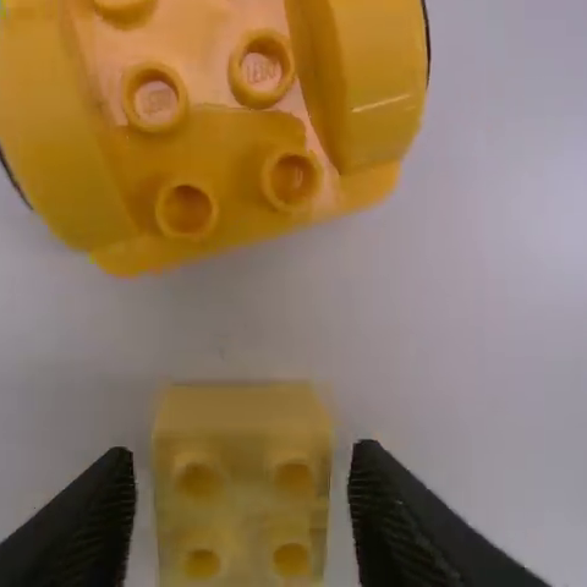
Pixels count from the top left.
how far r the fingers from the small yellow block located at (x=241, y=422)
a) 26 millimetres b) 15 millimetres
b) 15 millimetres
